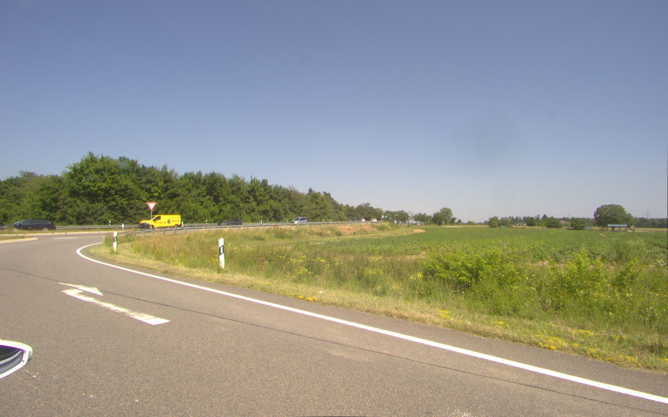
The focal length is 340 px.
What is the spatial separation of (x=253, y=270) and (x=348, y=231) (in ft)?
199

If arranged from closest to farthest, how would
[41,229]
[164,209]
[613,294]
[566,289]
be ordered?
[613,294] → [566,289] → [41,229] → [164,209]

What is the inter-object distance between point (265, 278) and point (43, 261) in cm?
857

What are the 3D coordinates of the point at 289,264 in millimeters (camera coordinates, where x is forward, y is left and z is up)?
(12081, 1571, -1681)

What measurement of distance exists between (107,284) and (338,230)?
61.4 metres

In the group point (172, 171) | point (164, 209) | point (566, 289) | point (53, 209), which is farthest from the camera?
point (172, 171)

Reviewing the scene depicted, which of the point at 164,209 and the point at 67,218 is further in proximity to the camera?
the point at 164,209

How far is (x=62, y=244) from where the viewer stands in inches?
834

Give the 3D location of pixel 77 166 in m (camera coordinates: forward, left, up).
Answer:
(46.28, 34.89, 6.23)

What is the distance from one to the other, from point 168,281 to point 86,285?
5.46ft

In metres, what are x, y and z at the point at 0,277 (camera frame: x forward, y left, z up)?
(8.77, 8.56, -1.54)

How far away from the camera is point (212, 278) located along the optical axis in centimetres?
888

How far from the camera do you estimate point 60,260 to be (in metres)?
13.0

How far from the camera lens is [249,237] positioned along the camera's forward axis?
43003 mm

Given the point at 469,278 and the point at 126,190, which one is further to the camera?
the point at 126,190

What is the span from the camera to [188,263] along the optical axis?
1322cm

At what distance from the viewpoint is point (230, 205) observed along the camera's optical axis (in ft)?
215

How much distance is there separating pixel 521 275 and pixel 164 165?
61916mm

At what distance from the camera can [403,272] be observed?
29.5ft

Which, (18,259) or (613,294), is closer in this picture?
(613,294)

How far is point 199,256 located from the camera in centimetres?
1291

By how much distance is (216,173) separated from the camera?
219ft

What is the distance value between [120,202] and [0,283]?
152ft
